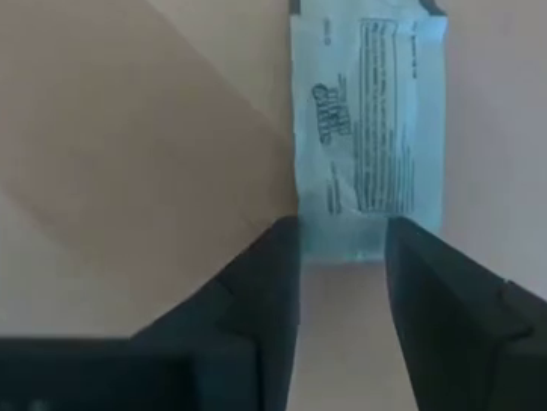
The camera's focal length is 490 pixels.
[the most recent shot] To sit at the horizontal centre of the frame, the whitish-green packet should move left.
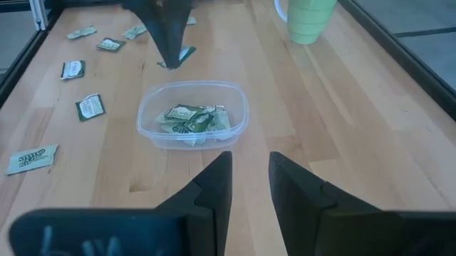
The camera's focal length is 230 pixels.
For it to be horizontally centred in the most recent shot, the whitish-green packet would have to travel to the right.
